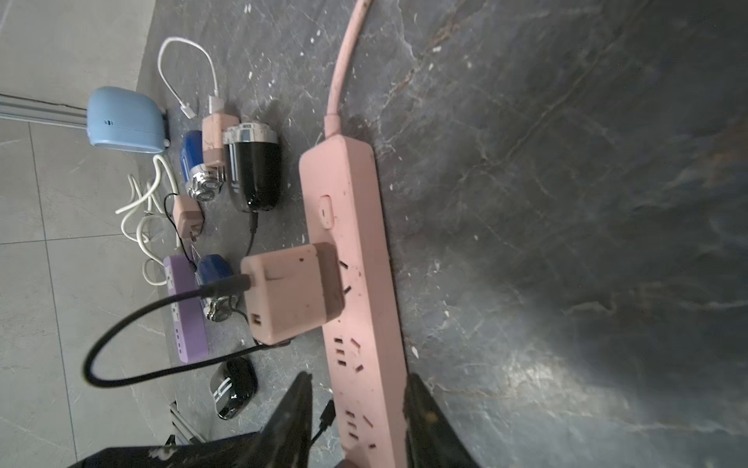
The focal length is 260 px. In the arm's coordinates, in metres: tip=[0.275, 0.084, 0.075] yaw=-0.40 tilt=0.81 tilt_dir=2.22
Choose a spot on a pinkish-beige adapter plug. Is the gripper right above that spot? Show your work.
Pinkish-beige adapter plug: pixel (294, 295)
Where the gripper would land: (442, 325)
Offset right in the picture ~ -0.051 m
Offset up in the picture ~ 0.018 m
Picture right, in the arm's axes = (cos(yaw), sin(yaw)) = (cos(-0.40), sin(-0.40)) = (0.921, -0.389)
Picture up, in the arm's axes = (-sin(yaw), cos(yaw)) = (0.389, 0.921)
Move = offset right * picture right + offset up * picture up = -0.051 * (0.921, -0.389) + 0.018 * (0.389, 0.921) = (-0.040, 0.036) m
Target = tip + move = (0.275, 0.084) + (-0.040, 0.036) = (0.235, 0.120) m
Length of the move = sqrt((-0.040)**2 + 0.036**2) = 0.054 m
Lined up (within 0.02 m)? 0.054 >= 0.02, so no
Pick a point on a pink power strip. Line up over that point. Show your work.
Pink power strip: pixel (336, 166)
Where the gripper would land: (442, 325)
Offset right in the picture ~ -0.051 m
Offset up in the picture ~ 0.080 m
Picture right, in the arm's axes = (cos(yaw), sin(yaw)) = (cos(-0.40), sin(-0.40)) = (0.921, -0.389)
Picture up, in the arm's axes = (-sin(yaw), cos(yaw)) = (0.389, 0.921)
Move = offset right * picture right + offset up * picture up = -0.051 * (0.921, -0.389) + 0.080 * (0.389, 0.921) = (-0.016, 0.094) m
Target = tip + move = (0.275, 0.084) + (-0.016, 0.094) = (0.259, 0.178) m
Length of the move = sqrt((-0.016)**2 + 0.094**2) = 0.095 m
Already lined up (within 0.02 m)? 0.095 >= 0.02, so no
